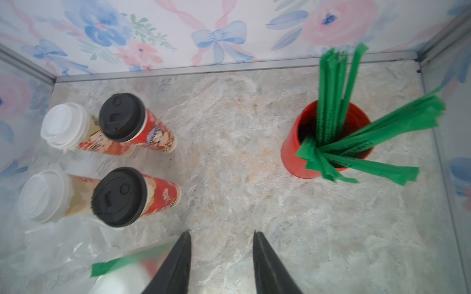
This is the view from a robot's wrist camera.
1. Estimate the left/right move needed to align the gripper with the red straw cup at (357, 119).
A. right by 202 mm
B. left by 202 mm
A
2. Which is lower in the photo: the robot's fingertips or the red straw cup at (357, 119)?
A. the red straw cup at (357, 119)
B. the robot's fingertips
B
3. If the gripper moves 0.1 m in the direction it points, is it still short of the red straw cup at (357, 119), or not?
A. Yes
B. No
A
